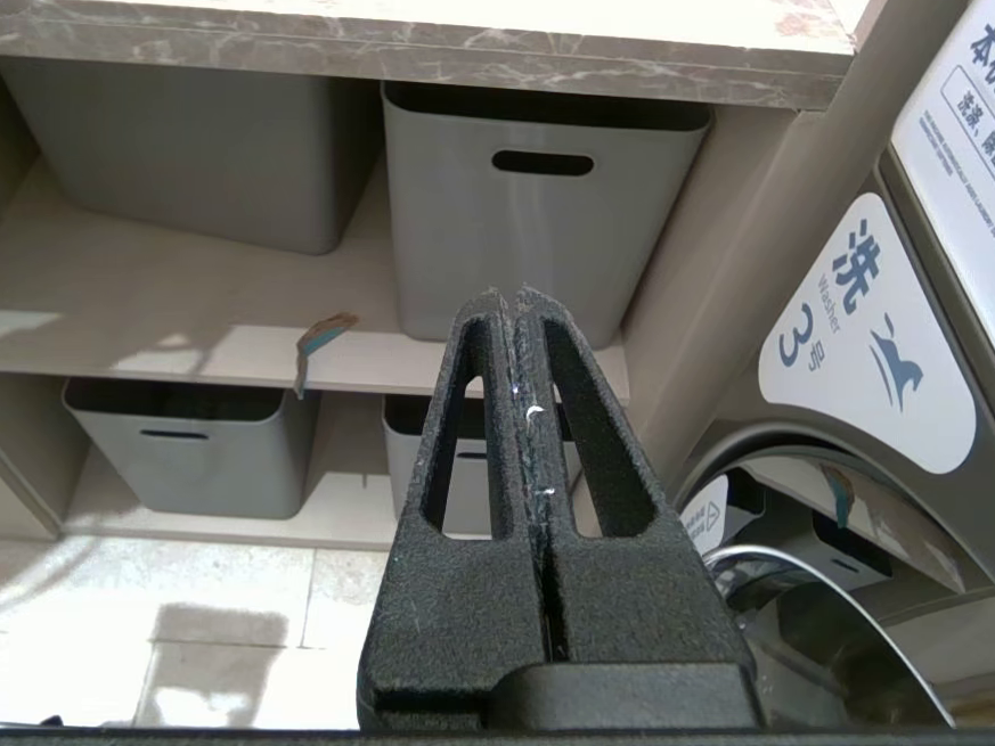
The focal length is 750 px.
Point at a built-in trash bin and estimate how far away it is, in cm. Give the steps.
Pixel: (535, 174)
Edges: (391, 209), (661, 226)
Size in the image = √((661 - 391)² + (226 - 209)²) = 271 px
True size ≈ 23.0 cm
Distance = focal length × true size / size in the image = 750 × 23.0 / 271 = 63.7 cm
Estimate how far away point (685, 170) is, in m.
0.586
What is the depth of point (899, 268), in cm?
33.1
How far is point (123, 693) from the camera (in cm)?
97.1
